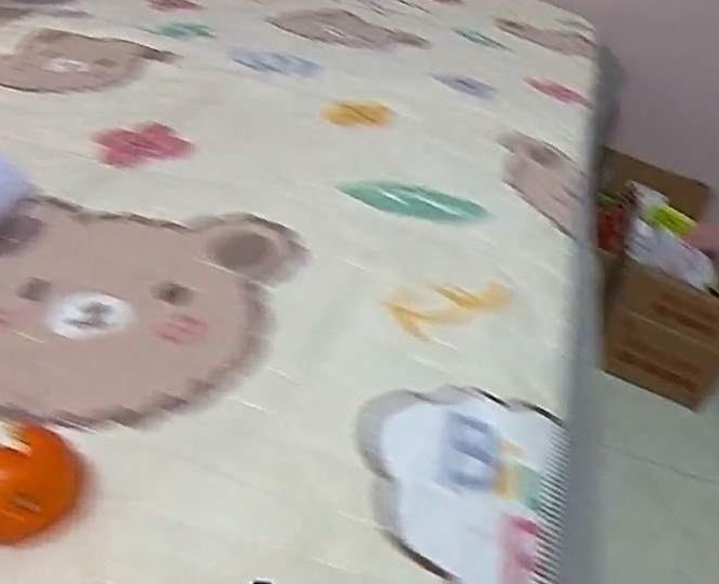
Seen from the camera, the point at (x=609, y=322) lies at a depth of 125.2 centimetres.
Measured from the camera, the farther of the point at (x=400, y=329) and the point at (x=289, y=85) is the point at (x=289, y=85).
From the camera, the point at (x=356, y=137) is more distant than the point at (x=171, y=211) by 14.9 centimetres.
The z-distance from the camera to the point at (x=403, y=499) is 27.1 centimetres.
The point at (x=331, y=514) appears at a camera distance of 26.0 centimetres.
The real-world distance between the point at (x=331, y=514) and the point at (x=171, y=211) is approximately 25.6 centimetres.
